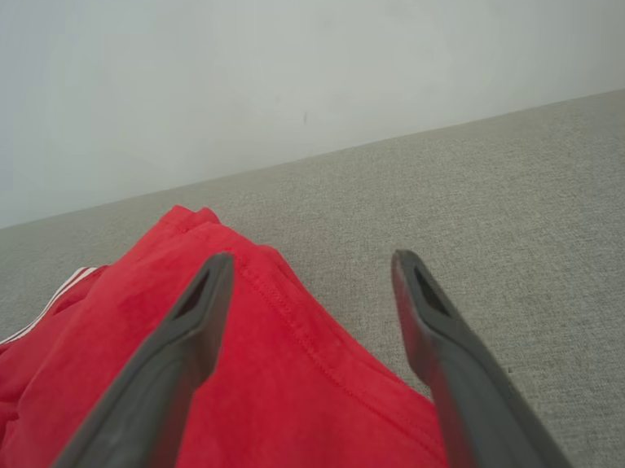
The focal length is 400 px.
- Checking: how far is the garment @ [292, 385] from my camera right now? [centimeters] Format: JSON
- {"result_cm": 19.4}
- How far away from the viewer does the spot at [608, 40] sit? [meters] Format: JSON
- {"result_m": 0.454}
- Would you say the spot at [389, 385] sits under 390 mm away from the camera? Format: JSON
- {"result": true}
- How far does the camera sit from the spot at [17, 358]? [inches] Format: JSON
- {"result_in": 9.4}
